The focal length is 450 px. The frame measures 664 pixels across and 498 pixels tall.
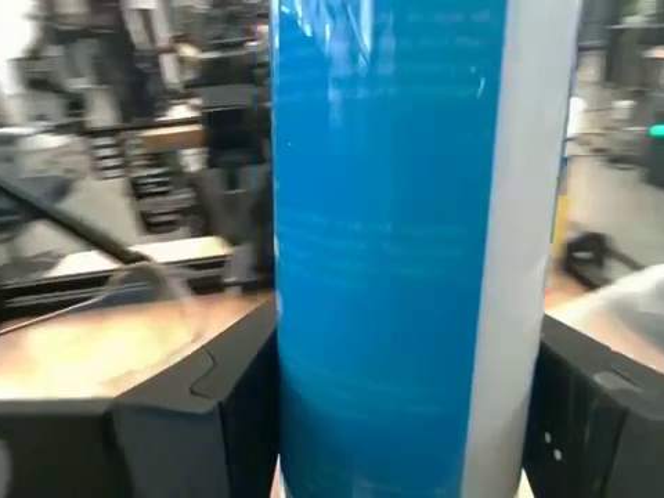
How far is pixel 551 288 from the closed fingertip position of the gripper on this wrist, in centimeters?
49.3

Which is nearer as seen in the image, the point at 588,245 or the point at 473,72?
the point at 473,72

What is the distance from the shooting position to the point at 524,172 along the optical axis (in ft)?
0.210

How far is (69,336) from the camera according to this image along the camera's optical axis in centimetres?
54.0

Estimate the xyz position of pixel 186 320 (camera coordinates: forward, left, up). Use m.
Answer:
(0.548, 0.175, -0.086)

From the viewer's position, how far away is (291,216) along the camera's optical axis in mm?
75

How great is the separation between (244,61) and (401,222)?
1.302 ft

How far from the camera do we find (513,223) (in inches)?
2.57

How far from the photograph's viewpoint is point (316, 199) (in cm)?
7.0

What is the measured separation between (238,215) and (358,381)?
0.312m

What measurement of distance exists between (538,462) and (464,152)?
0.056 meters

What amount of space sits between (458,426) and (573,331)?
0.101 ft

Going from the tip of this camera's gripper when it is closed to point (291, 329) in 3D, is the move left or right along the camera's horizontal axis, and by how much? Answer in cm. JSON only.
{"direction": "left", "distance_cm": 2.1}

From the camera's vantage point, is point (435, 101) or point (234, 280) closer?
point (435, 101)

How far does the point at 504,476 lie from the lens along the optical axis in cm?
7.5

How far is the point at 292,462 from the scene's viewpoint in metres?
0.082

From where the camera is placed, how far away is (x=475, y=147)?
0.062 metres

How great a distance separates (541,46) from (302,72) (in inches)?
1.32

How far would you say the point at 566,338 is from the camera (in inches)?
3.14

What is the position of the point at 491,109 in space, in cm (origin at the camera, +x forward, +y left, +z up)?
(6.1, -2.2, 1.9)

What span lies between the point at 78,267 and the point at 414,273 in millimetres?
719

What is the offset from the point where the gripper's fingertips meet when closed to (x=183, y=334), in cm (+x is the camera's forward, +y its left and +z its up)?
(41.5, 18.5, -7.9)

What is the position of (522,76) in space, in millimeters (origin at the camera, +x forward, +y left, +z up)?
(60, -26, 23)

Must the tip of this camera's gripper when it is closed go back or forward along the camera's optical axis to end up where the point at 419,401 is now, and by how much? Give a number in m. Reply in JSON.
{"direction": "back", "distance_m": 0.038}

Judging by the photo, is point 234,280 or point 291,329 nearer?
point 291,329
